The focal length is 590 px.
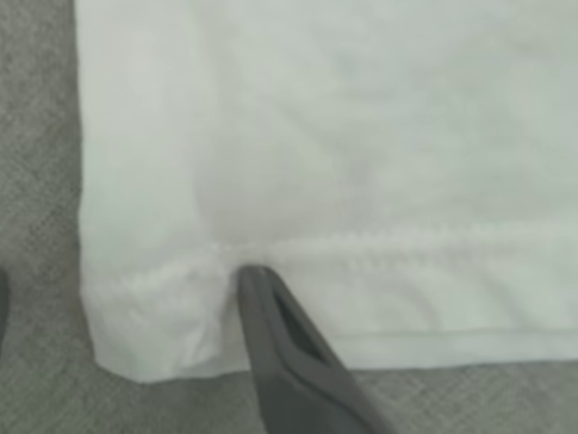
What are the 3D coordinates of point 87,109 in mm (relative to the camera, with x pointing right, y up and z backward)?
(-30, 17, -86)

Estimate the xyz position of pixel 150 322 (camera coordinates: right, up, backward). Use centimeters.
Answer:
(-2.2, -1.7, -9.3)

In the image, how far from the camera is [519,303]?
11.1 cm

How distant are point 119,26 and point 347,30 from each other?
3.5cm

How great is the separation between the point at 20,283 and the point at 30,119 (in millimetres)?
27

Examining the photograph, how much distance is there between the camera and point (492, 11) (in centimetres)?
10.3

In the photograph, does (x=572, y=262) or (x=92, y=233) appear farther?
(x=572, y=262)

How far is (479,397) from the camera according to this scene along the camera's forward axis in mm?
115

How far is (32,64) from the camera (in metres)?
0.09

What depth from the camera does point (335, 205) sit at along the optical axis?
102 mm

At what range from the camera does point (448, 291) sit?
10.8 centimetres

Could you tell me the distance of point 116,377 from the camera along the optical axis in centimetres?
9.5

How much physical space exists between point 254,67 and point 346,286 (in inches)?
1.56

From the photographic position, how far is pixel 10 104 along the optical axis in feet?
0.28

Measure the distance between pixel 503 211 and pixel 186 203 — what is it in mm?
52

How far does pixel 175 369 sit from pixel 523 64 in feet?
0.24

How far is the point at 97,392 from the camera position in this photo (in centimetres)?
9.5

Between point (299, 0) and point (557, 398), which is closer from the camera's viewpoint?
point (299, 0)

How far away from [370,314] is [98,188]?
51 millimetres

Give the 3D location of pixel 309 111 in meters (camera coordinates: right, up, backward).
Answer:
(0.003, 0.016, -0.097)
